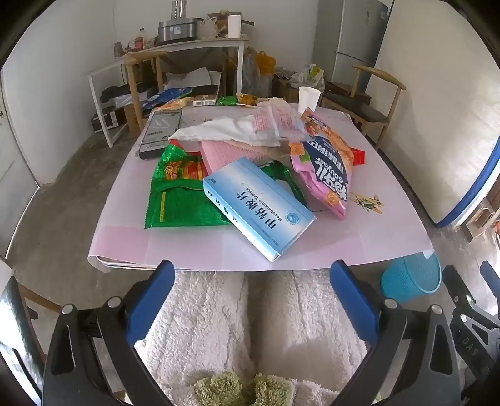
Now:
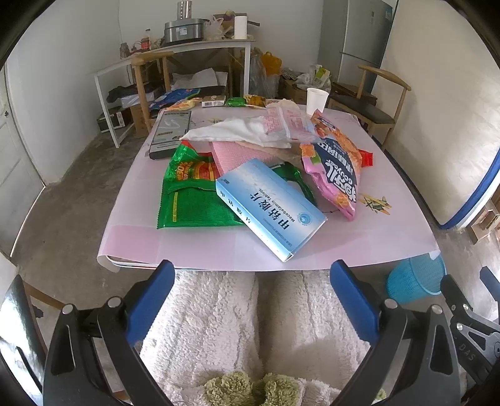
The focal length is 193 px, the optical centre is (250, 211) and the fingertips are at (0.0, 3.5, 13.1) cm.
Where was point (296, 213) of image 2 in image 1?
[283, 212]
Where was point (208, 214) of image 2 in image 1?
[196, 214]
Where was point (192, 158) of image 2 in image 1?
[181, 157]
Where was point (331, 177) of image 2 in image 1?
[320, 175]
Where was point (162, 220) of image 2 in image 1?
[150, 220]
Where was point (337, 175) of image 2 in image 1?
[327, 173]
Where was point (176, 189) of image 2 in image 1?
[164, 189]
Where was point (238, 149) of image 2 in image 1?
[227, 148]
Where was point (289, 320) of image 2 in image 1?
[280, 321]
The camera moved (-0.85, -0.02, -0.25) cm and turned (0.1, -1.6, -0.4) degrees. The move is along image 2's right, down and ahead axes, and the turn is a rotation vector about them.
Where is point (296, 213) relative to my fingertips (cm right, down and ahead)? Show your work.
In image 1: (283, 212)
Lens distortion: small
Corrected for the turn = (283, 212) rotated by (-0.1, 1.6, 0.4) degrees = (289, 213)
Shift in x = 289 − 296 = -7 px, too small to triangulate
Estimated depth ≈ 22.6 cm
Right of the camera = (x − centre x) × depth / focal length = (296 − 250) × 22.6 / 193 = 5.4 cm
Down from the camera = (y − centre y) × depth / focal length = (213 − 211) × 22.6 / 193 = 0.2 cm
From the fingertips = (right, down, depth) − fingertips = (5.4, 0.2, 22.6) − (0.0, 3.5, 13.1) = (5.4, -3.3, 9.5) cm
Between the fingers? no
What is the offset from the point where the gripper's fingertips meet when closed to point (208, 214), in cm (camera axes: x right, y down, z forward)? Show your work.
In image 1: (196, 214)
Lens distortion: small
Corrected for the turn = (196, 214) rotated by (-0.1, 1.6, 0.4) degrees = (202, 214)
Shift in x = 202 − 208 = -6 px, too small to triangulate
Estimated depth ≈ 25.1 cm
Right of the camera = (x − centre x) × depth / focal length = (208 − 250) × 25.1 / 193 = -5.5 cm
Down from the camera = (y − centre y) × depth / focal length = (214 − 211) × 25.1 / 193 = 0.4 cm
From the fingertips = (right, down, depth) − fingertips = (-5.5, 0.4, 25.1) − (0.0, 3.5, 13.1) = (-5.5, -3.1, 12.0) cm
Between the fingers? no
